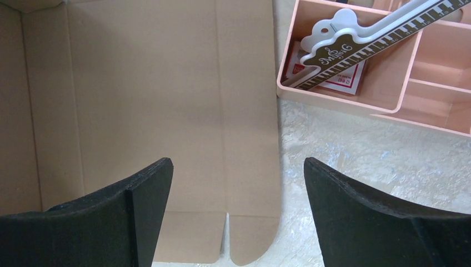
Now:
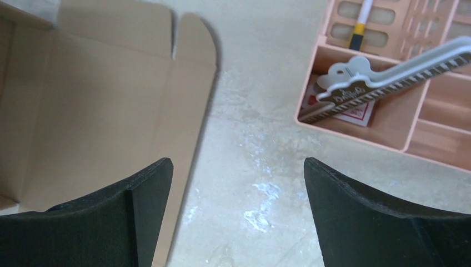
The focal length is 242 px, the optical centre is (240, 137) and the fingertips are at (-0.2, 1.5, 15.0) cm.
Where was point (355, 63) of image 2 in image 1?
[340, 17]
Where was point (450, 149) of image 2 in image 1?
[442, 114]
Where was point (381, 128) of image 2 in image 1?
[370, 95]
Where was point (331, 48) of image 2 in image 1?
[314, 2]
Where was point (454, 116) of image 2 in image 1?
[446, 78]
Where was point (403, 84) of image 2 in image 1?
[393, 37]
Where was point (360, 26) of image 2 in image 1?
out of view
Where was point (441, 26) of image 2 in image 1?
out of view
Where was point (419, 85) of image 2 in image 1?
[409, 40]
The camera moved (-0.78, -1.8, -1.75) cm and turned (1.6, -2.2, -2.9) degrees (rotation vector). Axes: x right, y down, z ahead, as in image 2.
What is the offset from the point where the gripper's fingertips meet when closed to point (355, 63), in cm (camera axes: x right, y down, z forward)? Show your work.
Same point in image 1: (340, 17)
Lens distortion: small
Corrected for the turn = (340, 17) rotated by (-1.6, 2.2, 2.9) degrees = (355, 29)
Parallax in y = 29 - 63 = -34 px
Pixels from centre = 29 - 137 = -108 px
Depth = (focal length × move down - pixels from centre × move ahead) / parallax = (242 × (-1.8) - (-108) × (-1.75)) / (-34) = (-435.6 - 189) / (-34) = -624.6 / (-34) = 18.4 cm
Right of the camera = (x - centre x) × depth / focal length = (355 - 240) × 18.4 / 242 = 8.7 cm
Down from the camera = (y - centre y) × depth / focal length = (63 - 137) × 18.4 / 242 = -5.6 cm
From the fingertips = (right, down, depth) - fingertips = (8.7, -5.6, 18.4) - (-0.2, 1.5, 15.0) = (8.9, -7.1, 3.4) cm
Between the fingers? no
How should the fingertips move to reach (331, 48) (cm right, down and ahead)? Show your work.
Same point in image 1: (314, 2)
Lens distortion: small
Corrected for the turn = (314, 2) rotated by (-1.6, 2.2, 2.9) degrees = (330, 13)
Parallax in y = 13 - 48 = -35 px
Pixels from centre = 13 - 137 = -124 px
Depth = (focal length × move down - pixels from centre × move ahead) / parallax = (242 × (-1.8) - (-124) × (-1.75)) / (-35) = (-435.6 - 217) / (-35) = -652.6 / (-35) = 18.6 cm
Right of the camera ≈ 7.2 cm
Down from the camera ≈ -6.9 cm
From the fingertips = (right, down, depth) - fingertips = (7.2, -6.9, 18.6) - (-0.2, 1.5, 15.0) = (7.4, -8.4, 3.6) cm
Between the fingers? no
